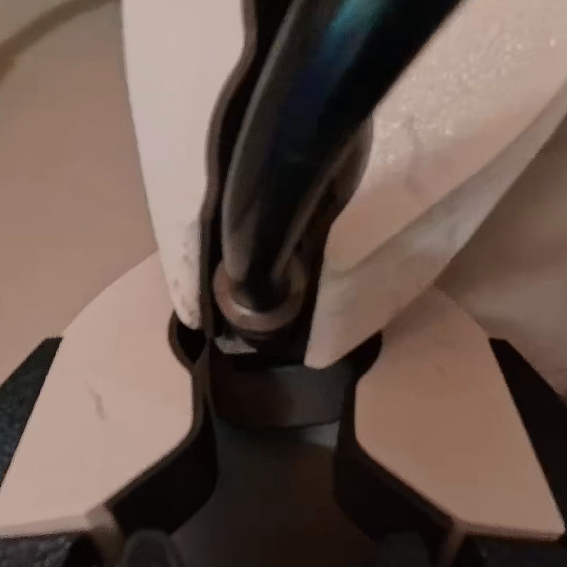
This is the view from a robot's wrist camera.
whether the surface at 437,333 is farther from the viewer than the surface at 234,566
Write 1 for yes and 0 for no.
=> 0
Calculate the distance from the surface at 452,356 to the surface at 422,63. Round it.
=> 2 inches.
Can you tell me which is farther away, the surface at 349,531 or the surface at 452,356?
=> The surface at 349,531.
Less than 1 inch from the camera: is that where the surface at 422,63 is? Write 1 for yes and 0 for no.
=> 0
What's the distance from my viewpoint to the surface at 537,436? Round it.
=> 3 inches.
Give me the range from the camera to the surface at 253,33. Round it.
=> 3 inches.
